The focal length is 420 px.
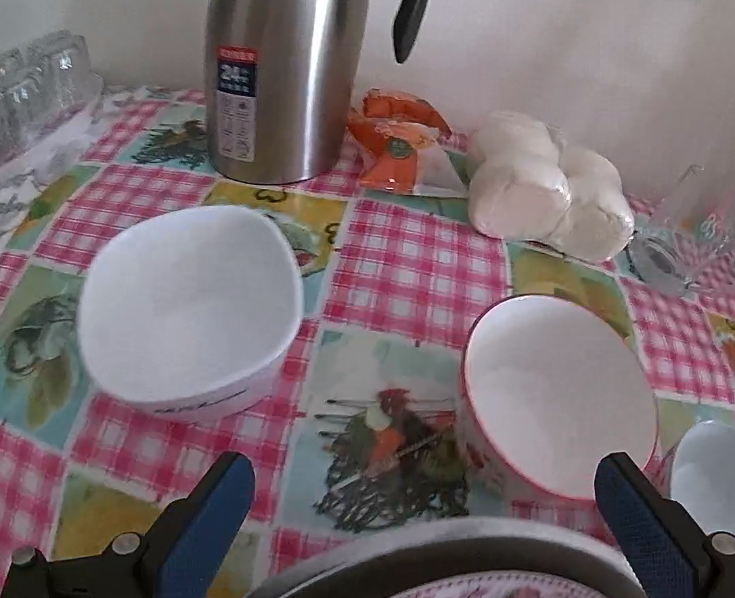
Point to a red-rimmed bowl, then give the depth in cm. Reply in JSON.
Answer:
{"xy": [556, 391], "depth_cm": 22.0}

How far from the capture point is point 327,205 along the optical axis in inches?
12.74

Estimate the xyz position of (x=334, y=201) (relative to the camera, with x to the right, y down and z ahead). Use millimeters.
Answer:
(-27, -78, 329)

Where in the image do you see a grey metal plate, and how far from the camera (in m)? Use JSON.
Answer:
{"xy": [424, 544], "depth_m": 0.124}

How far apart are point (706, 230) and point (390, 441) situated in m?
0.343

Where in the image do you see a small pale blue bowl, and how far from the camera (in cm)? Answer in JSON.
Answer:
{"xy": [722, 486], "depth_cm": 17.7}

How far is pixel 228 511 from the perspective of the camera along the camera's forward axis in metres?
0.089

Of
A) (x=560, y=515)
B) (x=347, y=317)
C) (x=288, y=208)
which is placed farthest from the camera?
(x=288, y=208)

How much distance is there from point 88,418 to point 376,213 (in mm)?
249

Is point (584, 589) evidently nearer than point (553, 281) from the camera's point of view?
Yes

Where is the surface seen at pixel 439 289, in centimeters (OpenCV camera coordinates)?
(4.9, -0.7, 28.3)

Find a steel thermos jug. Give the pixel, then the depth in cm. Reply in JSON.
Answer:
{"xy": [289, 29], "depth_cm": 23.9}

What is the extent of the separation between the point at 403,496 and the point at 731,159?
61.5cm

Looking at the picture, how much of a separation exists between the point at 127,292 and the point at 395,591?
0.195 metres

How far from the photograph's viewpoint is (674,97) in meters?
0.370

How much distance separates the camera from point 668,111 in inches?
15.19

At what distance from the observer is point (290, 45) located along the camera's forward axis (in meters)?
0.247

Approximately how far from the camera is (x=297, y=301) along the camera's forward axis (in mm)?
184

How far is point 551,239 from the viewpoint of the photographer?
32.1 cm

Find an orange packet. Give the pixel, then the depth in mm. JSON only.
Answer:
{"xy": [404, 144], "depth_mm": 319}

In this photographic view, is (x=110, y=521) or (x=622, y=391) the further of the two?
(x=622, y=391)

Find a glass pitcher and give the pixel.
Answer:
(688, 239)

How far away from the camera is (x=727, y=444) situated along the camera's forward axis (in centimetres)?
18.1
